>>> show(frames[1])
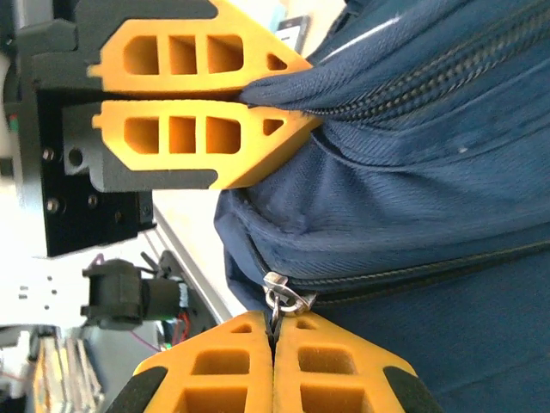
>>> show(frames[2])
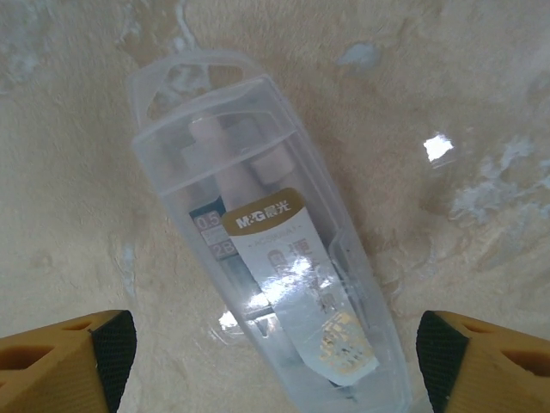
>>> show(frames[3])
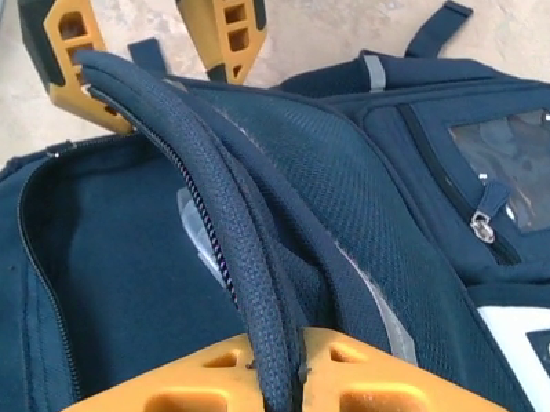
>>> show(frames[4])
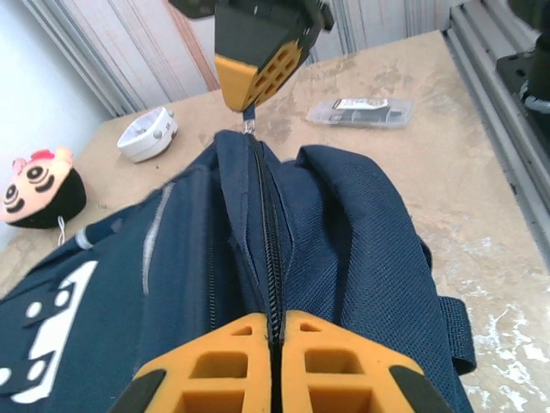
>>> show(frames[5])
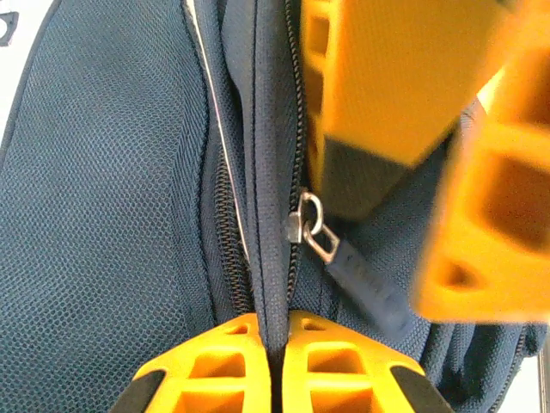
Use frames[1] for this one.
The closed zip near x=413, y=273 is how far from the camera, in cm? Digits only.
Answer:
8.8
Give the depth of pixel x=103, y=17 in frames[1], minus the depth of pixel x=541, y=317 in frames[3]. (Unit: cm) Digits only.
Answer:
-15.5
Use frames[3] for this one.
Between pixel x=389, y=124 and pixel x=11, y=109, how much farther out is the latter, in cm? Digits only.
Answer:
10.0
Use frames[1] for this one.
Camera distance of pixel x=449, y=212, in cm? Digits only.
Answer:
7.5
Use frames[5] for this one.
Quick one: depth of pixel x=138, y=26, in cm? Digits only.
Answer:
13.6
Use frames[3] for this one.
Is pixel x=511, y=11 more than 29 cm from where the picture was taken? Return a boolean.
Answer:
true
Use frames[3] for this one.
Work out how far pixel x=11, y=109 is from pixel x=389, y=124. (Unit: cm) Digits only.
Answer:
29.2
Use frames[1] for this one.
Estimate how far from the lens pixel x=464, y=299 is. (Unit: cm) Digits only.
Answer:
9.4
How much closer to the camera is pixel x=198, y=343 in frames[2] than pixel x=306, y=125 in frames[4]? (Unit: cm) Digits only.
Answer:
34.4
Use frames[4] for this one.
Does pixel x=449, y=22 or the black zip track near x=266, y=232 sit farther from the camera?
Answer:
pixel x=449, y=22
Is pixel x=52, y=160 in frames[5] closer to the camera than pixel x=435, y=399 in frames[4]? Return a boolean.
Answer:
false
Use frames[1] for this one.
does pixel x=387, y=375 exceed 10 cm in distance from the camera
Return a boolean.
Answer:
false
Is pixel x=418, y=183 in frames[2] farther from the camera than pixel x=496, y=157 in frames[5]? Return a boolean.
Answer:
true
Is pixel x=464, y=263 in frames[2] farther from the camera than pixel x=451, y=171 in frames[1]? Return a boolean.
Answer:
true
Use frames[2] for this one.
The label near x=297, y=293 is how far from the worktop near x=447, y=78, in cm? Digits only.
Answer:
7.1
